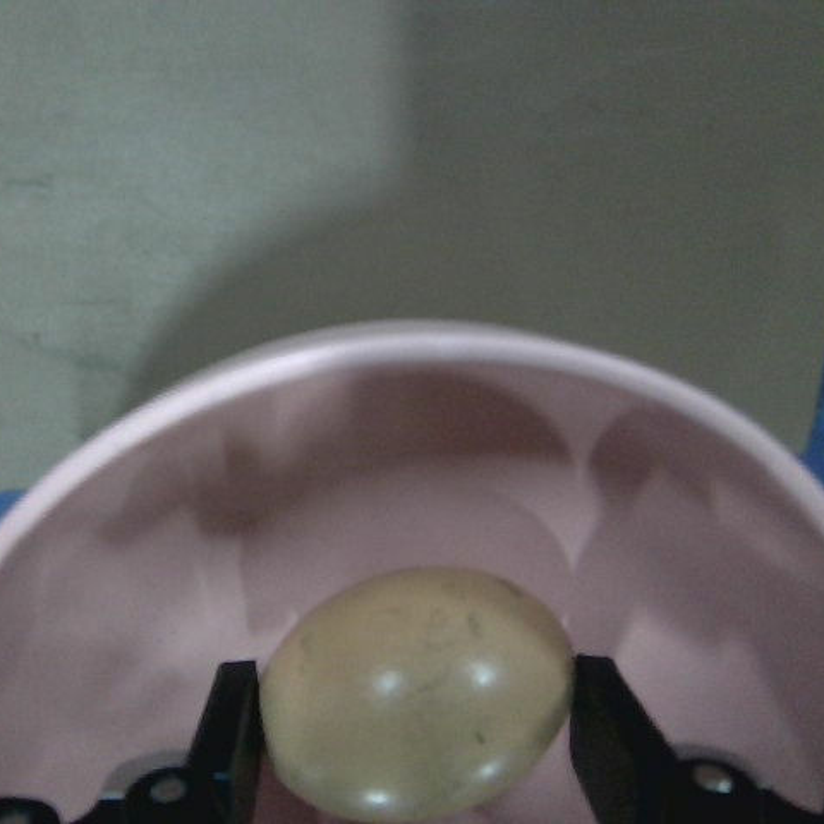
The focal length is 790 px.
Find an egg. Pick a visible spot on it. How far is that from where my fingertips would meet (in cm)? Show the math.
Where the fingertips would meet: at (411, 699), depth ≈ 16.0 cm
Egg: at (416, 694), depth ≈ 12.5 cm
Forward = object depth - fingertip depth = 12.5 - 16.0 = -3.5 cm
Right of the fingertips ≈ -0.2 cm
Down from the fingertips ≈ -1.4 cm
Total distance = sqrt(forward^2 + right^2 + down^2) = sqrt((-3.5)^2 + (-0.2)^2 + (-1.4)^2) = 3.8 cm
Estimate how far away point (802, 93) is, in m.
0.134
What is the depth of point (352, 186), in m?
0.135
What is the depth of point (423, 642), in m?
0.128
